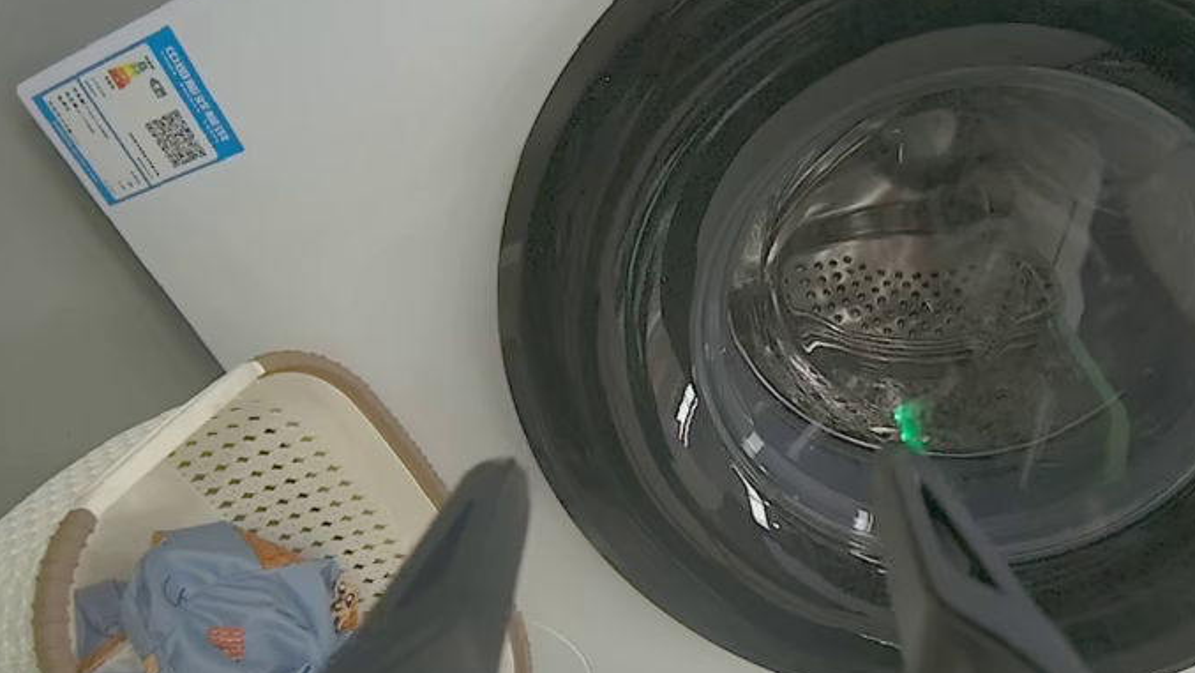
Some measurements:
In reality, the blue label sticker seen at 133,115 is 6.4 centimeters wide.
As the crow flies, the blue label sticker seen at 133,115 to the washing machine seen at 1051,92 is 44.6 centimeters.
Between the washing machine seen at 1051,92 and the basket seen at 281,454, the more distant from the lens is the basket.
